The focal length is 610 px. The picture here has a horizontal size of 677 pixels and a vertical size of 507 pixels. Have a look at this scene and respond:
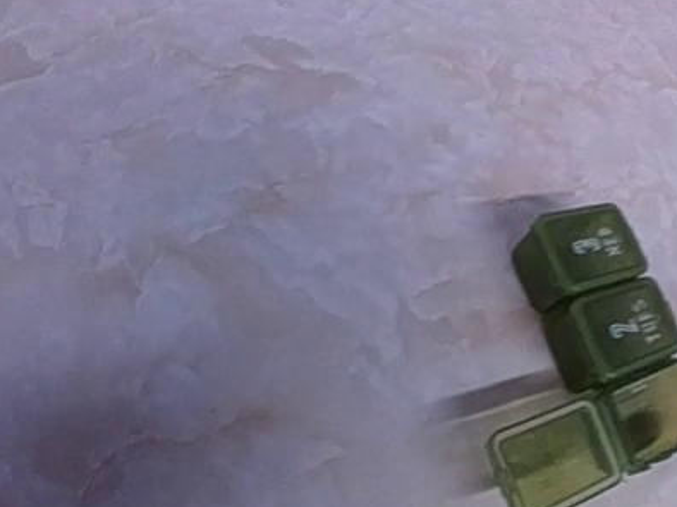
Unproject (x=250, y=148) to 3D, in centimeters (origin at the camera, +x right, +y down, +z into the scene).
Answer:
(-3.1, -3.7, 20.8)

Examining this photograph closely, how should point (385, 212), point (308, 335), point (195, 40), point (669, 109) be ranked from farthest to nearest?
1. point (669, 109)
2. point (195, 40)
3. point (385, 212)
4. point (308, 335)

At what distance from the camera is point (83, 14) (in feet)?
0.74

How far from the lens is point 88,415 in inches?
6.11

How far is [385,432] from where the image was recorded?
171 millimetres

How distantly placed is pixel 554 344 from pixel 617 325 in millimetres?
24

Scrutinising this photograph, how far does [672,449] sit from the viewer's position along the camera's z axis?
16.4 cm

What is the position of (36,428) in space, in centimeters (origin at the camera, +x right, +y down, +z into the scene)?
(-8.4, 4.7, 15.0)

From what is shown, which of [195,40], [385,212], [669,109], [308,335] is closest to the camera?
[308,335]

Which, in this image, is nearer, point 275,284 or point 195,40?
point 275,284

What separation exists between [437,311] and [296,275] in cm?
4.7

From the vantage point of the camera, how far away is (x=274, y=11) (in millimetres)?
246

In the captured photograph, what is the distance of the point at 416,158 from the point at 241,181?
0.214ft

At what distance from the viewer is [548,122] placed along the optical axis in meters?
0.25

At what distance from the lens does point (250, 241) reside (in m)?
0.19

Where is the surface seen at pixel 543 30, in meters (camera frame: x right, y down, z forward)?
(0.103, -0.115, 0.283)

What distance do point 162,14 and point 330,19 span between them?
7.1cm

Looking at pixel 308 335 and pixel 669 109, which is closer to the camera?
pixel 308 335

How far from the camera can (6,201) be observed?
0.591 feet

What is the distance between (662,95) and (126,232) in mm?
268

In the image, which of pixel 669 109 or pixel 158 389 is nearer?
pixel 158 389

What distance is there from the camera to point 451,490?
0.545 ft

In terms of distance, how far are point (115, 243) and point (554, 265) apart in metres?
0.14
